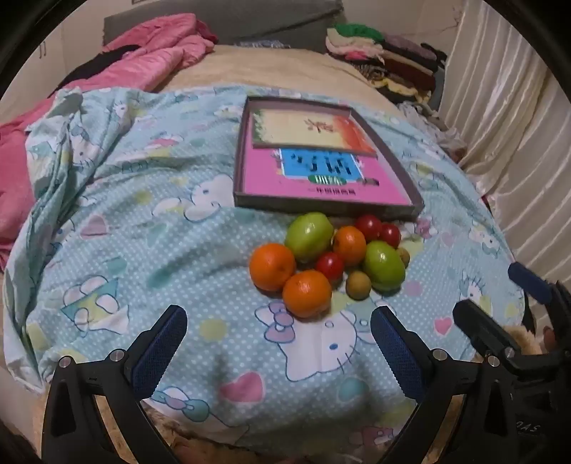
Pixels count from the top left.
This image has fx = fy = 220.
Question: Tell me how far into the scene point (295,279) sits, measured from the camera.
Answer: 0.17 metres or so.

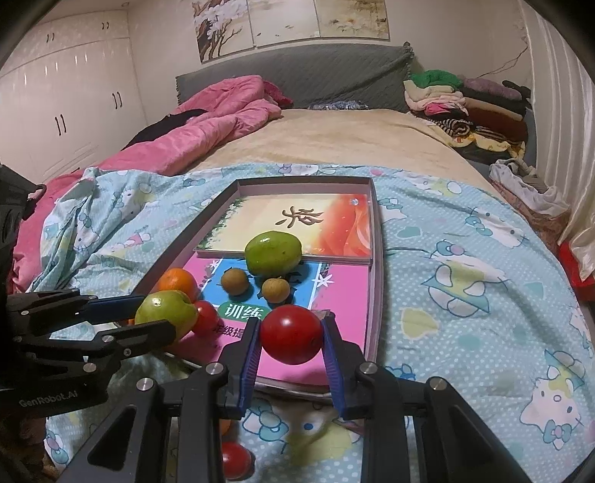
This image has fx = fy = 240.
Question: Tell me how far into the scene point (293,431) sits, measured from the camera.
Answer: 0.11 metres or so.

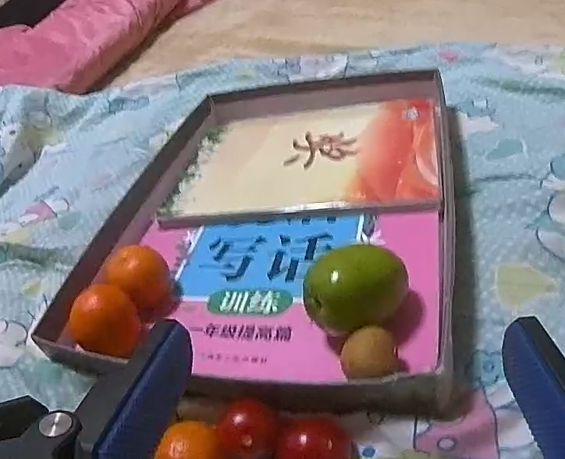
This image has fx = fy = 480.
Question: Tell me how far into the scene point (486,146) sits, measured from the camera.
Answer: 0.33 metres or so.

